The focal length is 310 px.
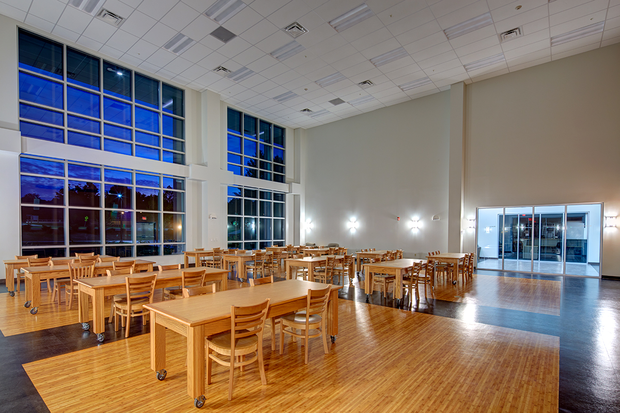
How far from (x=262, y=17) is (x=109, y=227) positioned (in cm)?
831

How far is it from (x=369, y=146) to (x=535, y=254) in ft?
26.1

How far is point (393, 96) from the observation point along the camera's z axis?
1316 cm

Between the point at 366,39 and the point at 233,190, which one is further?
the point at 233,190

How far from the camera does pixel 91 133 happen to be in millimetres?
10031

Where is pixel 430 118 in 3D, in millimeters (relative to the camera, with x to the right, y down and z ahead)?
(5118, -3715, 13000)

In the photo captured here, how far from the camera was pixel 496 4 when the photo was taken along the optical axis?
296 inches

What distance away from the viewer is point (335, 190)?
16.1 meters

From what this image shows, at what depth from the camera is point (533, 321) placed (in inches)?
207

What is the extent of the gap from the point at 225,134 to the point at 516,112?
1152 cm

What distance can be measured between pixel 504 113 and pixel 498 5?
491cm

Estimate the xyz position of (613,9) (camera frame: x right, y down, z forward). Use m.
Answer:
(7.78, -5.06, 7.86)

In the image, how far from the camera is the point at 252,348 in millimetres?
2961

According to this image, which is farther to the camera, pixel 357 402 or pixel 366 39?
pixel 366 39

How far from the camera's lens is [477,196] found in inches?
473

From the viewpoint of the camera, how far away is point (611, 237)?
9.71 m

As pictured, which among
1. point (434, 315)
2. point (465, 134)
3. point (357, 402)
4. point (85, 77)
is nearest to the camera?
point (357, 402)

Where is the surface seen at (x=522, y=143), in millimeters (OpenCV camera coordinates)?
(7680, -2286, 11070)

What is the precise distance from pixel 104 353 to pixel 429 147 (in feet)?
41.8

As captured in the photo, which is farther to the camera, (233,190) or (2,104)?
(233,190)

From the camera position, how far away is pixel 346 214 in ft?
51.4

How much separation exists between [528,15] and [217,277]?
9953 mm

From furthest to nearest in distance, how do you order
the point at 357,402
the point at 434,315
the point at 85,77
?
the point at 85,77
the point at 434,315
the point at 357,402
